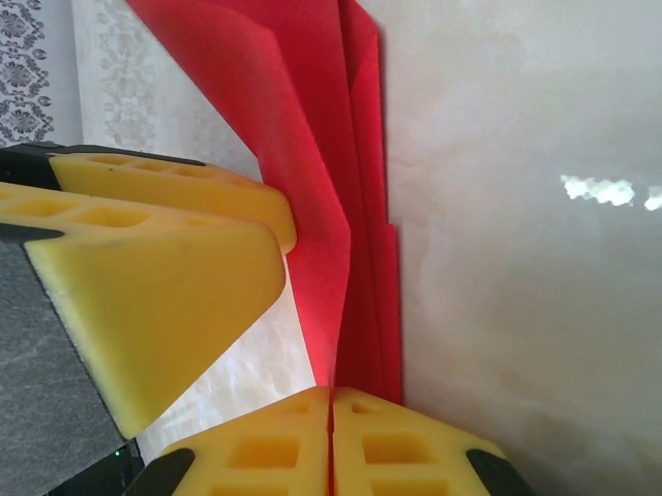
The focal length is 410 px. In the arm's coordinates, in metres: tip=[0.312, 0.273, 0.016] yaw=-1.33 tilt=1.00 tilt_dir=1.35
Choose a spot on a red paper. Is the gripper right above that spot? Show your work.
Red paper: pixel (286, 67)
Where the gripper would land: (334, 405)
Gap right in the picture ~ -0.002 m
Gap up in the picture ~ 0.073 m
Picture right, in the arm's axes = (cos(yaw), sin(yaw)) = (cos(-1.33), sin(-1.33)) = (0.238, -0.971)
Picture up, in the arm's axes = (-sin(yaw), cos(yaw)) = (0.971, 0.238)
Move = gap right * picture right + gap up * picture up = -0.002 * (0.238, -0.971) + 0.073 * (0.971, 0.238) = (0.070, 0.019) m
New position = tip + move = (0.312, 0.273) + (0.070, 0.019) = (0.382, 0.292) m
Length of the move = sqrt(0.070**2 + 0.019**2) = 0.073 m
Lined up (within 0.02 m)? 0.073 >= 0.02, so no
